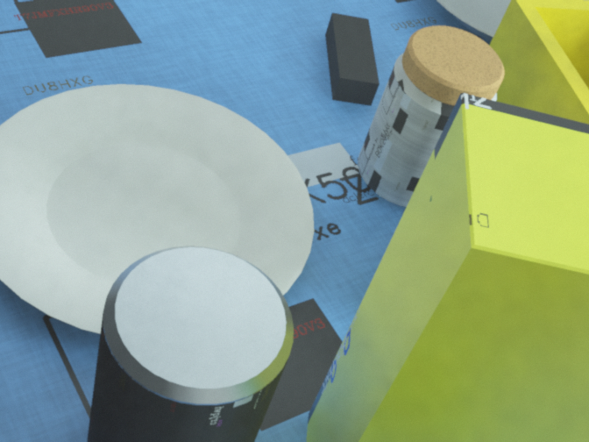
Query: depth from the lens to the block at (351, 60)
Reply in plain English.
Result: The range from the camera to the block at (351, 60) is 62.7 centimeters.
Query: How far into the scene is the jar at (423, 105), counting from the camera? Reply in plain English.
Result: The camera sees the jar at (423, 105) at a depth of 50.6 centimeters.
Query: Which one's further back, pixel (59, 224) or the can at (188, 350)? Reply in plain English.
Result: Between pixel (59, 224) and the can at (188, 350), the object deeper in the scene is pixel (59, 224).
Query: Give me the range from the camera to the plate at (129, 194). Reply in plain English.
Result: The distance between the camera and the plate at (129, 194) comes out to 51.8 centimeters.
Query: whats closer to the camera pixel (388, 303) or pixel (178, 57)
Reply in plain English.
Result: Comparing pixel (388, 303) with pixel (178, 57), the nearer to the camera is pixel (388, 303).
